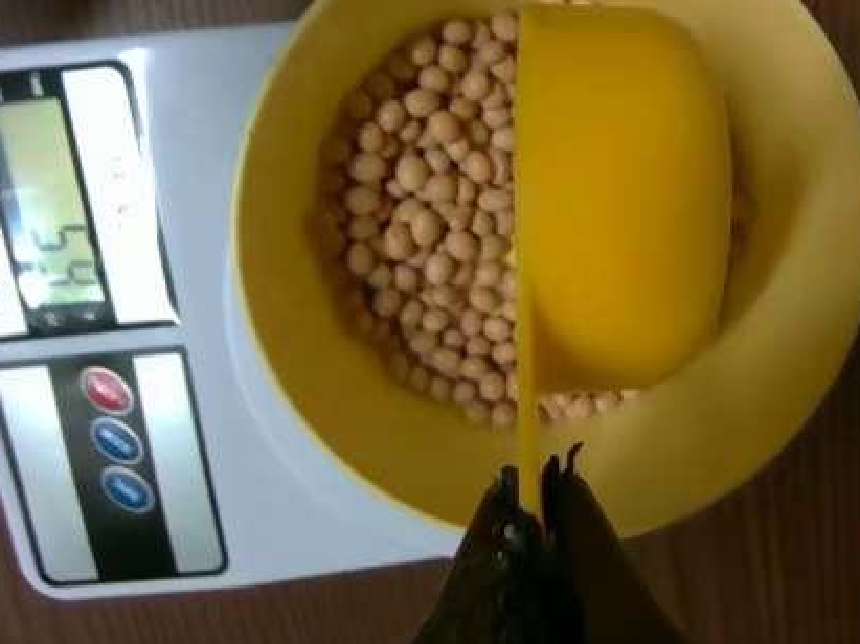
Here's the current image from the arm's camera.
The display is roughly 2 centimetres across.
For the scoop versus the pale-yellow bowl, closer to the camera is the scoop.
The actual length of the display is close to 5 centimetres.
